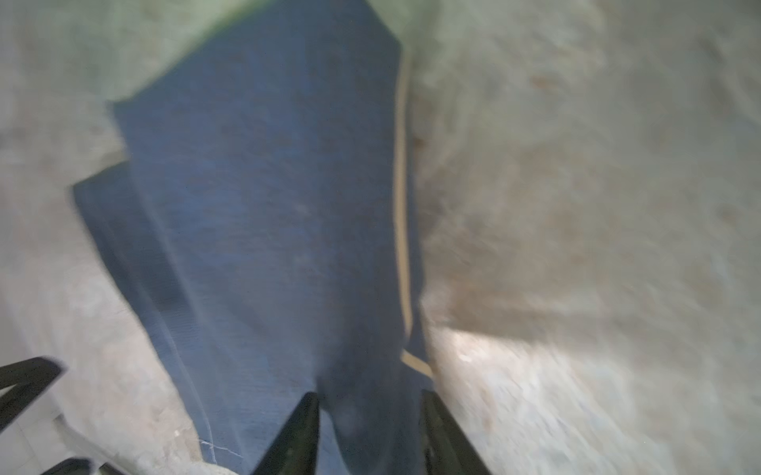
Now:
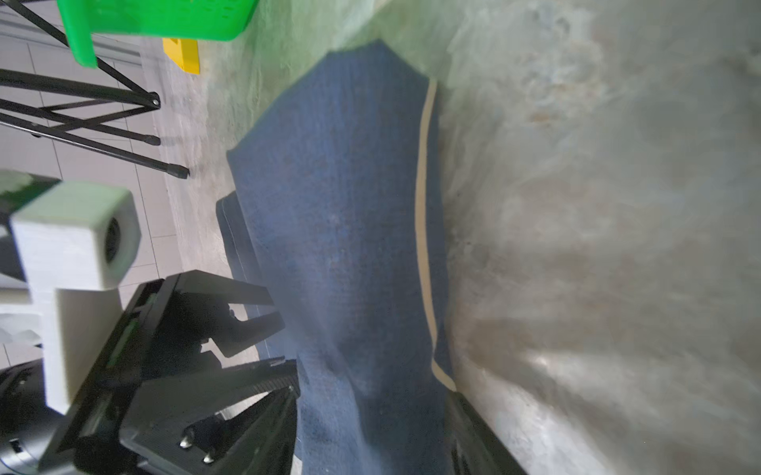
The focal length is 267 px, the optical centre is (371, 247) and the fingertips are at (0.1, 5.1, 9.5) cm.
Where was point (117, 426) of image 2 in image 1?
out of view
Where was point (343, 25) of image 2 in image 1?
out of view
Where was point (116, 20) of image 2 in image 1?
out of view
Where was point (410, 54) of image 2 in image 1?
[383, 10]
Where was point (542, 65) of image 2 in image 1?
[546, 27]
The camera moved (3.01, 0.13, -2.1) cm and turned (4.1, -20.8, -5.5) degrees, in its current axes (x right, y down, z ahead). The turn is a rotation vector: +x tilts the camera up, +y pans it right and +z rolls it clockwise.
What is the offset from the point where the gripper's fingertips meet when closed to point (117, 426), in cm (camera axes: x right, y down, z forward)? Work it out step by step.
Same point in image 1: out of view, so can't triangulate
Estimated depth: about 12.8 cm
Right of the camera: about -12.2 cm
Down from the camera: about 8.0 cm
Offset = (right, down, depth) - fingertips = (-12.2, 8.0, 12.8) - (0.1, 5.1, 9.5) = (-12.3, 2.9, 3.3) cm
Between the fingers? no
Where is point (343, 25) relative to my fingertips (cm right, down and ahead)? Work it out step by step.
Same point in image 1: out of view, so can't triangulate
Estimated depth: about 13.1 cm
Right of the camera: about -1.3 cm
Down from the camera: about -10.2 cm
Offset = (right, down, depth) - fingertips = (-1.3, -10.2, 13.1) - (0.1, 5.1, 9.5) = (-1.4, -15.3, 3.6) cm
Between the fingers? no
